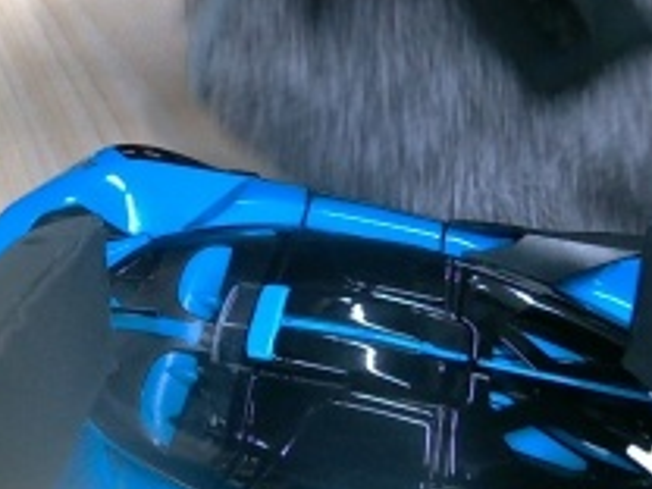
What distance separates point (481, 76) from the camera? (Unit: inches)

4.9 inches from the camera.

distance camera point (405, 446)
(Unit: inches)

Its depth is about 3.4 inches.

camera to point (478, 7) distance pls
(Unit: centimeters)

The depth is 11.7 centimeters.

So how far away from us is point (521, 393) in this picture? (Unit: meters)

The depth is 0.089 meters.

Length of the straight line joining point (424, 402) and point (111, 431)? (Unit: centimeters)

~4.1 centimeters

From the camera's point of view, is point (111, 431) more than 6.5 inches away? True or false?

False.

